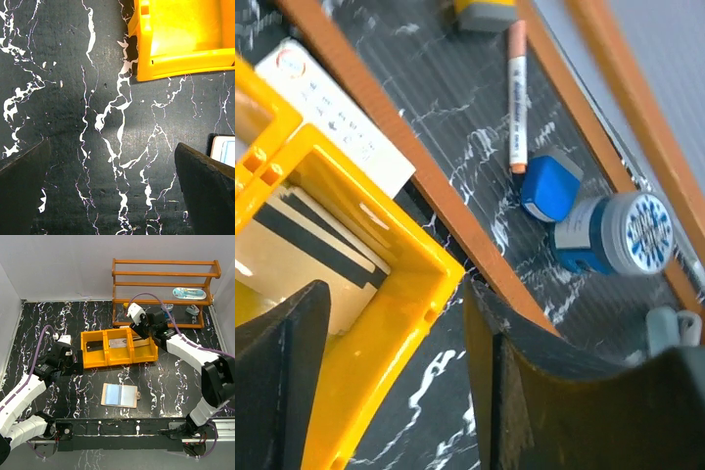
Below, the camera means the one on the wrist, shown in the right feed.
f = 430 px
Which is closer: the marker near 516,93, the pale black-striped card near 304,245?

the pale black-striped card

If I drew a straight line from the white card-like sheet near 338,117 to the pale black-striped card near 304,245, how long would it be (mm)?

approx. 82 mm

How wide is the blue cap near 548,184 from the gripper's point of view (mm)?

approx. 48 mm

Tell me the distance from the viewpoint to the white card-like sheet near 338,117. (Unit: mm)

approx. 257 mm

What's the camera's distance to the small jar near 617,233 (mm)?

approx. 306 mm

